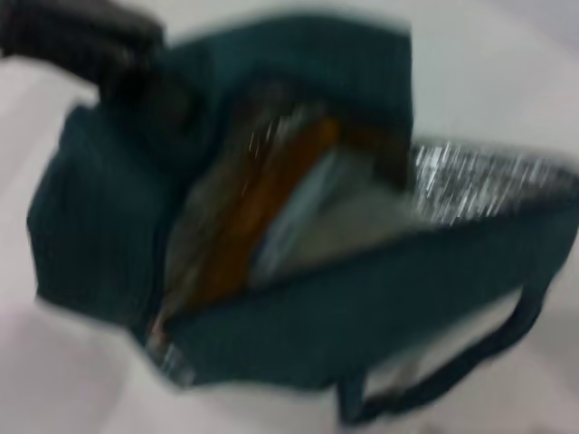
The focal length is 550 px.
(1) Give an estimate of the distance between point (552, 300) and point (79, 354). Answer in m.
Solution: Between point (552, 300) and point (79, 354), the distance is 0.34 meters.
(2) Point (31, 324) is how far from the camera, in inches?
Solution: From the viewpoint of this photo, point (31, 324) is 17 inches away.
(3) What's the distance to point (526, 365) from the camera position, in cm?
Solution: From the lens, point (526, 365) is about 36 centimeters away.
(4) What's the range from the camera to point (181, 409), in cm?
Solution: Along the camera's viewing axis, point (181, 409) is 38 centimeters out.
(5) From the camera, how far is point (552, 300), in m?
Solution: The z-distance from the camera to point (552, 300) is 0.38 meters.
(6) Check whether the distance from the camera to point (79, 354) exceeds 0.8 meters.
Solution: no
